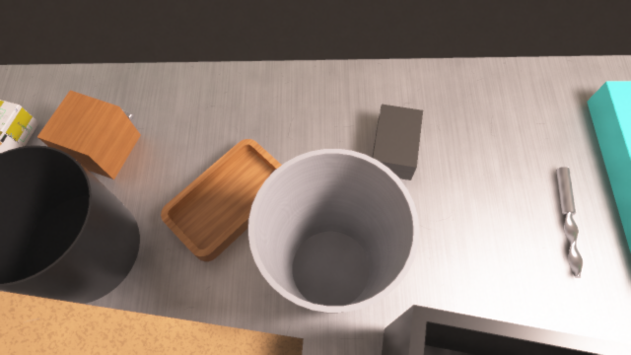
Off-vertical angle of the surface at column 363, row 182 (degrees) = 7
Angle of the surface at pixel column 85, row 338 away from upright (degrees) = 51
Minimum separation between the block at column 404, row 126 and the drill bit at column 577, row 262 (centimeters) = 11.4
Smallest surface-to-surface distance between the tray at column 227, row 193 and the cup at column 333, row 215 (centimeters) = 3.5
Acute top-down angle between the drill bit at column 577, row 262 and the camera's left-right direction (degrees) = 85
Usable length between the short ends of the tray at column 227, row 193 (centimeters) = 8.5
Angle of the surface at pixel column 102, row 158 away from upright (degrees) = 0
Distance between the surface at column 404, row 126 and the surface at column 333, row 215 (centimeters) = 9.7
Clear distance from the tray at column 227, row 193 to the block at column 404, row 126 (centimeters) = 6.6
